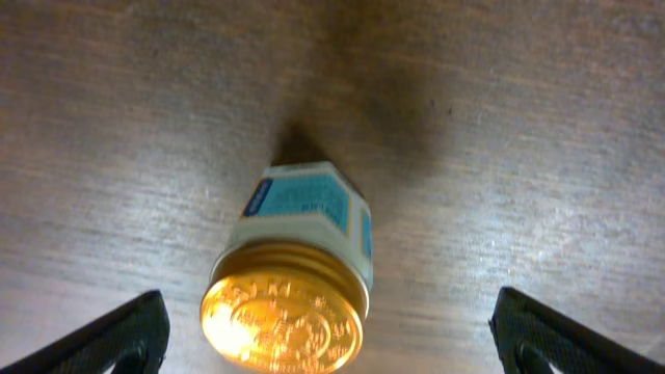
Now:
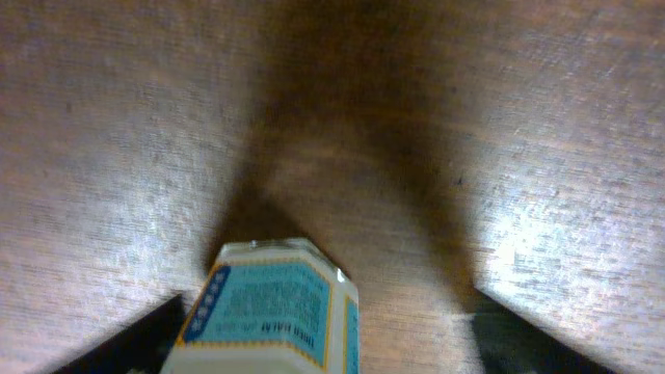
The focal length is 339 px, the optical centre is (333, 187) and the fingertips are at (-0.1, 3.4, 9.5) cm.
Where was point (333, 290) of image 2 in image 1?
[351, 199]
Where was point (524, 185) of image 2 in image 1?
[500, 115]
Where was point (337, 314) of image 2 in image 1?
[354, 214]
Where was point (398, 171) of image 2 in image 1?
[402, 104]
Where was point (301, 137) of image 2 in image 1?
[330, 77]
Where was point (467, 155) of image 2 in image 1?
[455, 90]
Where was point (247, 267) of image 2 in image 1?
[286, 178]
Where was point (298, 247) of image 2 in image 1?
[324, 166]
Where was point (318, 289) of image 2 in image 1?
[340, 193]
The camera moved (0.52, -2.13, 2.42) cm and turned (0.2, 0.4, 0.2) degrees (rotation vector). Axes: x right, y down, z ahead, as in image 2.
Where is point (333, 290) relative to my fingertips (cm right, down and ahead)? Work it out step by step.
Same point in image 1: (351, 199)
Lens distortion: small
Without the rotation = (351, 199) rotated by (-0.2, -0.4, -0.2) degrees = (349, 200)
Disparity in y = 200 - 290 = -90 px
Pixels from centre = 200 - 187 = 13 px
Depth = (focal length × move down - pixels from centre × move ahead) / disparity = (339 × (-2.13) - 13 × 2.42) / (-90) = (-722.07 - 31.46) / (-90) = -753.53 / (-90) = 8.4 cm
Right of the camera = (x - centre x) × depth / focal length = (333 - 333) × 8.4 / 339 = 0.0 cm
Down from the camera = (y - centre y) × depth / focal length = (290 - 187) × 8.4 / 339 = 2.6 cm
From the fingertips = (right, down, depth) - fingertips = (0.0, 2.6, 8.4) - (-0.1, 3.4, 9.5) = (0.1, -0.8, -1.1) cm
Would closing now pinch that exact spot? maybe
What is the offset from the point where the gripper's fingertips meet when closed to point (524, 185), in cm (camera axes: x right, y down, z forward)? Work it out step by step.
Same point in image 1: (500, 115)
Lens distortion: small
Without the rotation = (500, 115) rotated by (-0.2, -0.4, -0.2) degrees = (497, 116)
Disparity in y = 116 - 185 = -69 px
Pixels from centre = 116 - 187 = -71 px
Depth = (focal length × move down - pixels from centre × move ahead) / disparity = (339 × (-2.13) - (-71) × 2.42) / (-69) = (-722.07 - (-171.82)) / (-69) = -550.25 / (-69) = 8.0 cm
Right of the camera = (x - centre x) × depth / focal length = (524 - 333) × 8.0 / 339 = 4.5 cm
Down from the camera = (y - centre y) × depth / focal length = (185 - 187) × 8.0 / 339 = 0.0 cm
From the fingertips = (right, down, depth) - fingertips = (4.5, 0.0, 8.0) - (-0.1, 3.4, 9.5) = (4.6, -3.4, -1.5) cm
Would closing now pinch that exact spot? no
